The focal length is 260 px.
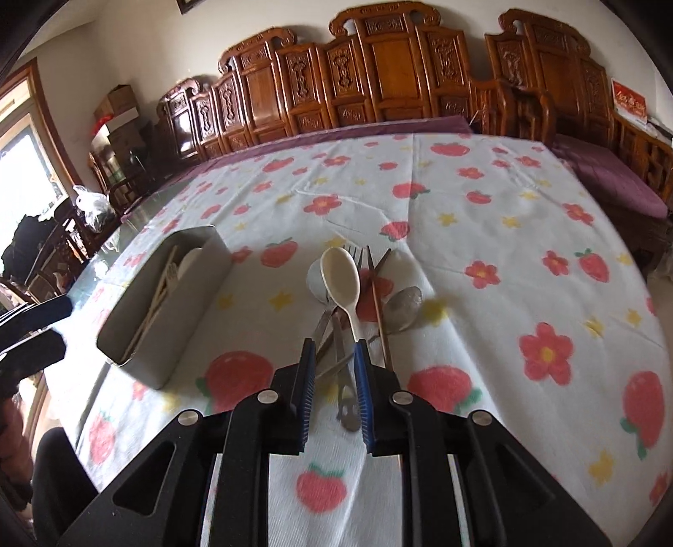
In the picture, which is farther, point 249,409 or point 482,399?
point 482,399

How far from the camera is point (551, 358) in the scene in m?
0.144

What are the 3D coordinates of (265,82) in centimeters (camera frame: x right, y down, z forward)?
(-37.7, -102.8, 108.2)

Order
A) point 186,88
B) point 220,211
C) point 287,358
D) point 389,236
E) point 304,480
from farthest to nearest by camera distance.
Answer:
point 186,88 > point 220,211 > point 389,236 > point 287,358 > point 304,480

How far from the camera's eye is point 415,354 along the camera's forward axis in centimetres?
18.4

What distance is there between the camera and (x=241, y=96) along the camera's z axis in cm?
116.0

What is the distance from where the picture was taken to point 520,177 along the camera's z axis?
0.321 meters

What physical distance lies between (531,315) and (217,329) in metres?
0.304

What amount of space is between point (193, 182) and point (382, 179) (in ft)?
2.140

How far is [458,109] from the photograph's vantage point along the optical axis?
893 mm

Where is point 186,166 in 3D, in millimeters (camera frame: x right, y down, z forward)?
(-1084, -791, 1550)

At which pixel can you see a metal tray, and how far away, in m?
[167,337], 0.217 m

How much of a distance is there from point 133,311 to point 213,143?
1512 millimetres

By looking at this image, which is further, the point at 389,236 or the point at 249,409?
the point at 389,236

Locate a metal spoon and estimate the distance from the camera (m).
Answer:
(403,308), 0.212 m

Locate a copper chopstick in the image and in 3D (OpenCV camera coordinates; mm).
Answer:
(378,312), at (35, 33, 215)

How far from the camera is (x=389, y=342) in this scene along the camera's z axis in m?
0.197

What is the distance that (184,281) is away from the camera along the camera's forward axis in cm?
24.1

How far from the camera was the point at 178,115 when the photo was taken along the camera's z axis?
4.324 ft

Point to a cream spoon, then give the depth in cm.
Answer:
(340, 278), 23.7 cm

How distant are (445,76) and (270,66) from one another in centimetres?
87.0

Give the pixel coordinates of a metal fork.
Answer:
(355, 257)
